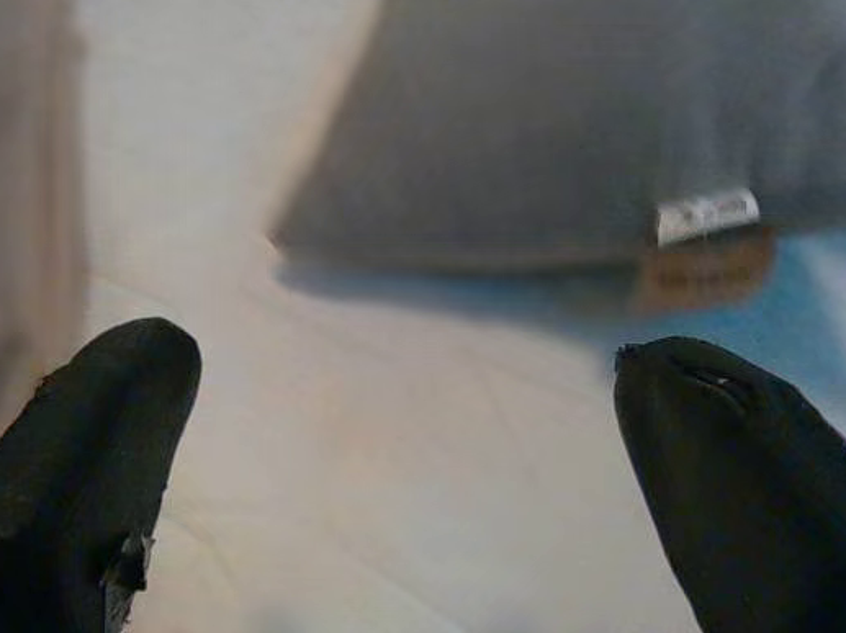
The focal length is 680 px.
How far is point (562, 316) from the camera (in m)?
0.304
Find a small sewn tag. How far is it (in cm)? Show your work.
Position in the image: (704, 215)
Endpoints: (700, 194), (710, 234)
Size in the image = sqrt((710 - 700)^2 + (234 - 194)^2) = 41 px
Physical size: about 1.4 cm
Distance from the camera = focal length * physical size / size in the image = 680 * 1.4 / 41 = 23.2 cm
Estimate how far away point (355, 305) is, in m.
0.328
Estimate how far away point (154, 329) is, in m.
0.095
